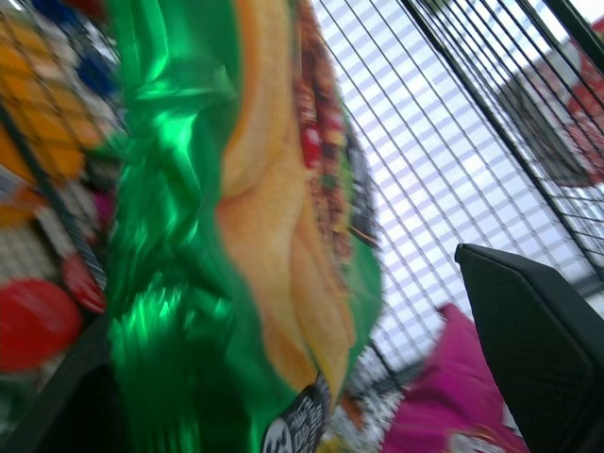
1. closer to camera: the spot at pixel (538, 339) or the spot at pixel (465, 269)?
spot at pixel (538, 339)
2. Please verify whether the lens is less than 17cm from the spot at pixel (477, 275).
yes
3. What's the distance to the spot at pixel (524, 344) from the camera position? (Unit: centimetres)
7.3
4. Distance, the spot at pixel (524, 344) to the spot at pixel (490, 315)? (Unit: centimetres)
1.3
